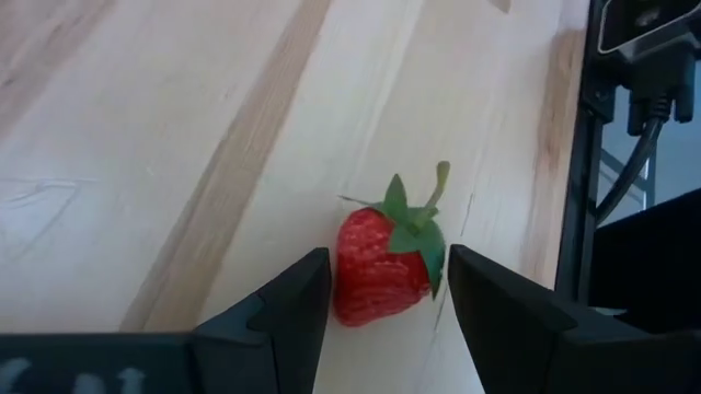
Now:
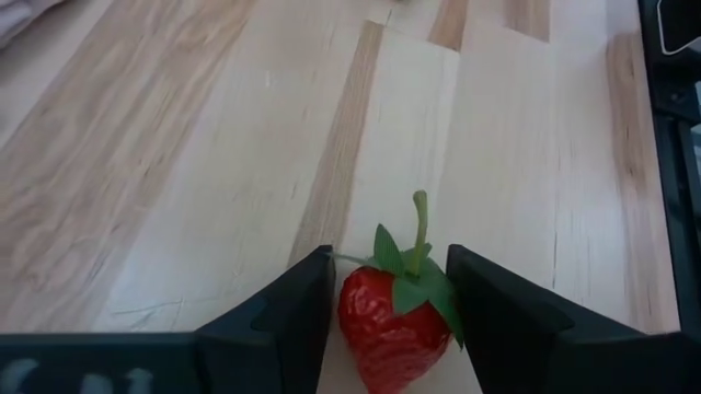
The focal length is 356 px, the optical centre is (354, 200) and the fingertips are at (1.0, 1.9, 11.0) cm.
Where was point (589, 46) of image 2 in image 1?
[541, 31]
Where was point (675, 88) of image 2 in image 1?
[600, 86]
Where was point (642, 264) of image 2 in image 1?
[538, 230]
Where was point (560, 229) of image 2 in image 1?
[477, 189]
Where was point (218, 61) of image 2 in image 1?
out of view
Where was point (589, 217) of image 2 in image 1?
[504, 183]
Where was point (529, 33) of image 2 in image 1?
[492, 1]
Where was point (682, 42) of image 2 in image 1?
[615, 44]
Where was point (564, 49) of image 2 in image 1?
[520, 27]
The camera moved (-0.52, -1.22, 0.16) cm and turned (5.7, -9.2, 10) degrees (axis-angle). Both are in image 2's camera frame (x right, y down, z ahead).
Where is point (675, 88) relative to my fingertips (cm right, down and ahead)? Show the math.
In image 1: (600, 86)
Lens distortion: small
Without the rotation = (600, 86) rotated by (-5.7, 9.2, -10) degrees = (660, 62)
Disparity in y = 62 − 88 = -26 px
Pixels from centre = 62 − 200 = -138 px
Depth = (focal length × move down − pixels from centre × move ahead) ÷ disparity = (356 × (-1.22) − (-138) × 0.16) ÷ (-26) = (-434.32 − (-22.08)) ÷ (-26) = -412.24 ÷ (-26) = 15.9 cm
Right of the camera ≈ 14.5 cm
Down from the camera ≈ -5.1 cm
From the fingertips = (right, down, depth) − fingertips = (14.5, -5.1, 15.9) − (1.0, 1.9, 11.0) = (13.5, -7.0, 4.9) cm
Between the fingers? no
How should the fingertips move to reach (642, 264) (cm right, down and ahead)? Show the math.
In image 1: (538, 230)
Lens distortion: small
Without the rotation = (538, 230) rotated by (-5.7, 9.2, -10) degrees = (626, 229)
Disparity in y = 229 − 264 = -35 px
Pixels from centre = 229 − 200 = 29 px
Depth = (focal length × move down − pixels from centre × move ahead) ÷ disparity = (356 × (-1.22) − 29 × 0.16) ÷ (-35) = (-434.32 − 4.64) ÷ (-35) = -438.96 ÷ (-35) = 12.5 cm
Right of the camera ≈ 10.3 cm
Down from the camera ≈ 2.3 cm
From the fingertips = (right, down, depth) − fingertips = (10.3, 2.3, 12.5) − (1.0, 1.9, 11.0) = (9.3, 0.4, 1.5) cm
Between the fingers? no
